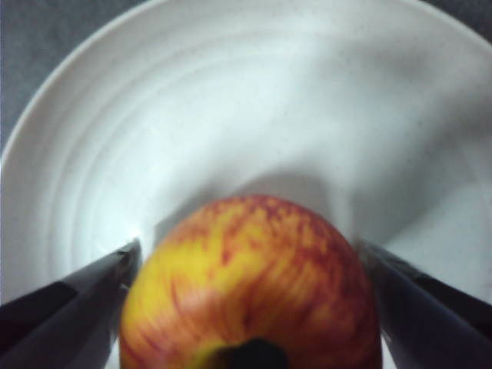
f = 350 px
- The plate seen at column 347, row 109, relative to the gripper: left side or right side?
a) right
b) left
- a
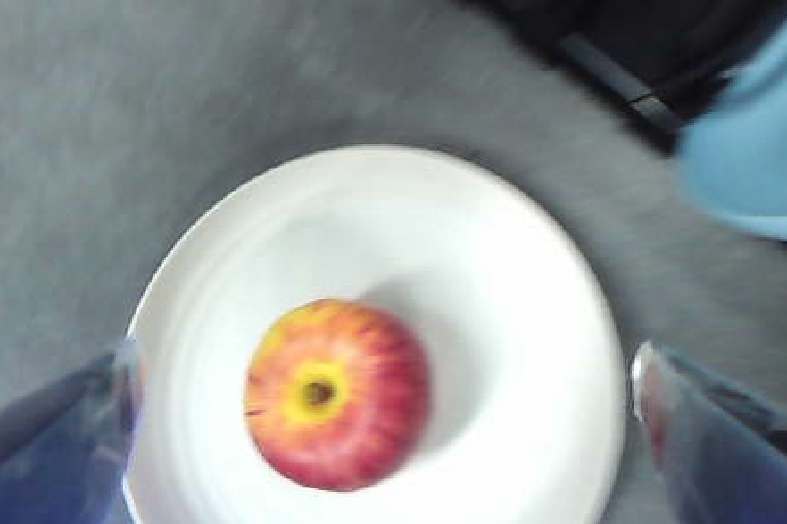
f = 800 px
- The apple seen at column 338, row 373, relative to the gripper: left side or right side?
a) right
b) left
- b
